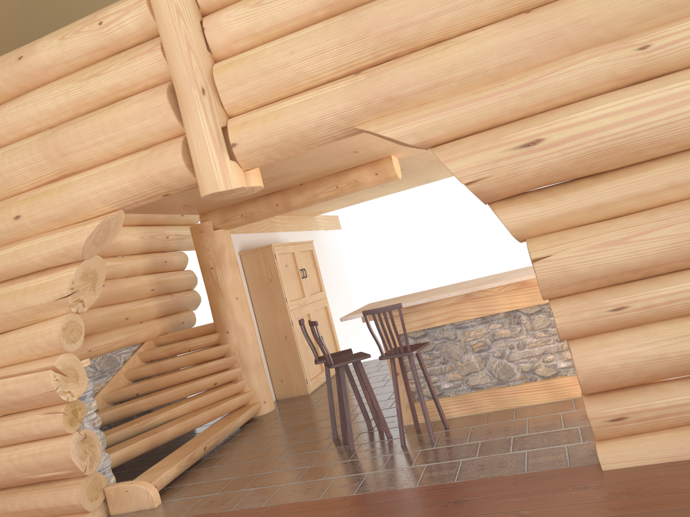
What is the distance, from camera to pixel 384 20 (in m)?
4.38

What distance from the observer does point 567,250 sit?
13.3ft

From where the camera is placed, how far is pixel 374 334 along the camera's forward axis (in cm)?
560

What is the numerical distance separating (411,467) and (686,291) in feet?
8.26

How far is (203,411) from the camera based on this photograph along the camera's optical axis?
7670mm

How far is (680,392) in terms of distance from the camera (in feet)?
12.9

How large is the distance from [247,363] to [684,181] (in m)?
6.30

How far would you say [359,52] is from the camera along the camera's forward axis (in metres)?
4.50

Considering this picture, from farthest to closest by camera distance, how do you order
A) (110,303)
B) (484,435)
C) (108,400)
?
1. (110,303)
2. (108,400)
3. (484,435)

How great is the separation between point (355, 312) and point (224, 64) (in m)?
2.92

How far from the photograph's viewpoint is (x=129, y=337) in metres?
8.42

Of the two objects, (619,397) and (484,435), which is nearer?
(619,397)

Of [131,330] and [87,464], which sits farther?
[131,330]

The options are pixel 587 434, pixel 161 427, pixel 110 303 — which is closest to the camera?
pixel 587 434

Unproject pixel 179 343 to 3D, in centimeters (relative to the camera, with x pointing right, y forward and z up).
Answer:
(-239, 865, -123)

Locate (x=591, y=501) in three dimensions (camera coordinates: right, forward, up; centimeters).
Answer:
(150, 364, -148)

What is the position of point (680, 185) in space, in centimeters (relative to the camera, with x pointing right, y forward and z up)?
(221, 394, 48)

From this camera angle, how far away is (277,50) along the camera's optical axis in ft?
15.2

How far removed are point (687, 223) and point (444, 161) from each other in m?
1.62

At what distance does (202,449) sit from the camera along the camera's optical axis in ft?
22.3

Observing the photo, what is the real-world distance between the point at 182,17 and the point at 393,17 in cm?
174

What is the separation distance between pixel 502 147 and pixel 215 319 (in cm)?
571

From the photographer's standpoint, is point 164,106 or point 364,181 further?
point 364,181
